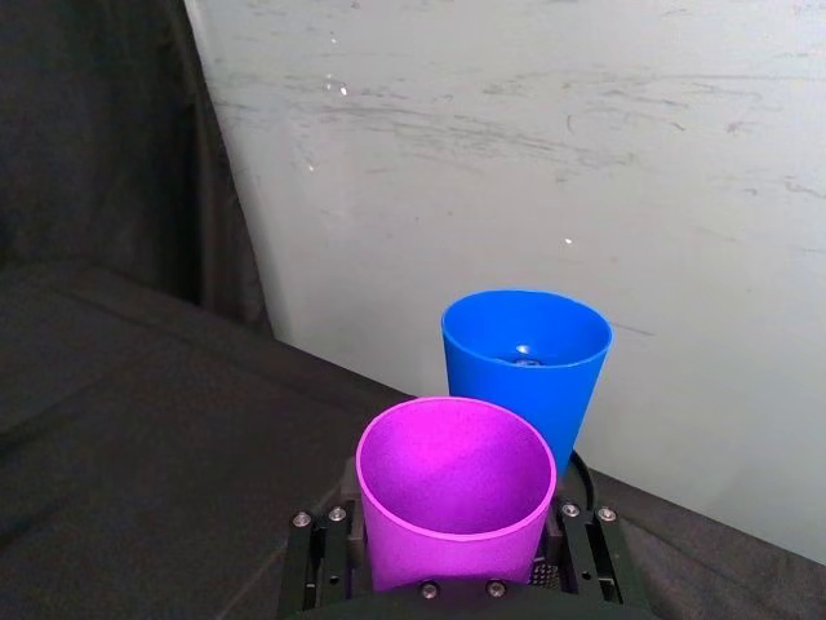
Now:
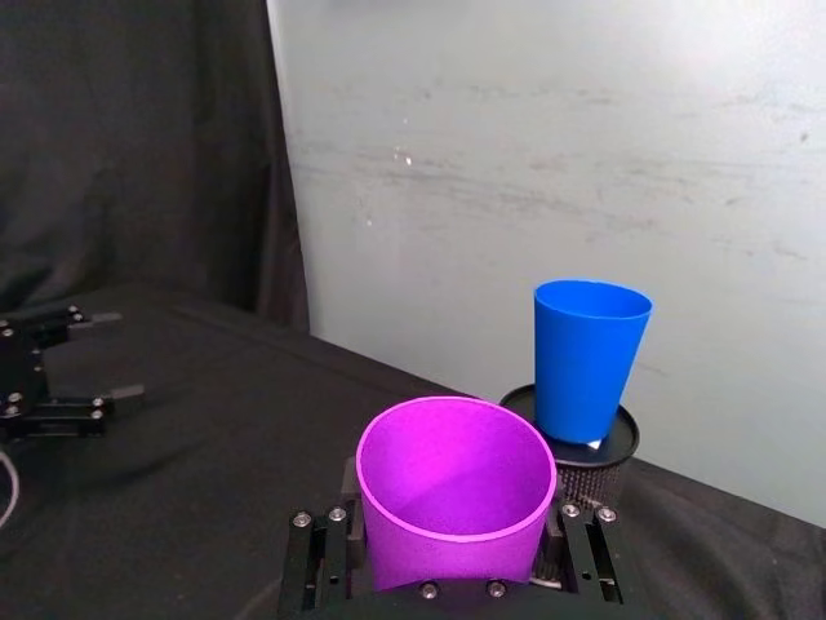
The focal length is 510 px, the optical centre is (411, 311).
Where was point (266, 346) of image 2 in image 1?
[178, 341]
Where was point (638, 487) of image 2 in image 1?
hidden
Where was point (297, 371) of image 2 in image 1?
[208, 374]
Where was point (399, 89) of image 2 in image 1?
[322, 0]
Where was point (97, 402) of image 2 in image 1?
out of view
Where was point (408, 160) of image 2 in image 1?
[343, 90]
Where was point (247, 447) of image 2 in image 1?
[128, 494]
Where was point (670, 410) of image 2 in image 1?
[656, 373]
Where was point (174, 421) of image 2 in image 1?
[47, 461]
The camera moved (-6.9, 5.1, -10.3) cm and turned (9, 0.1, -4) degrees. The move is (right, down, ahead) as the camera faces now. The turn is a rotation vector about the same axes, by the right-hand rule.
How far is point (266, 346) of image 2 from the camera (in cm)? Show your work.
Same point in image 1: (178, 341)
Lens distortion: small
Corrected for the turn = (178, 341) rotated by (-9, -0.1, 4) degrees = (168, 406)
Disparity in x = 168 - 266 = -98 px
Pixels from centre = 168 - 411 = -243 px
Depth = (focal length * move right - pixels from centre * move ahead) / disparity = (510 * (-6.9) - (-243) * (-10.3)) / (-98) = (-3519 - 2502.9) / (-98) = -6021.9 / (-98) = 61.4 cm
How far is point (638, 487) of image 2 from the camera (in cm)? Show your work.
Same point in image 1: hidden, so can't triangulate
Depth by eye ~ 39.3 cm
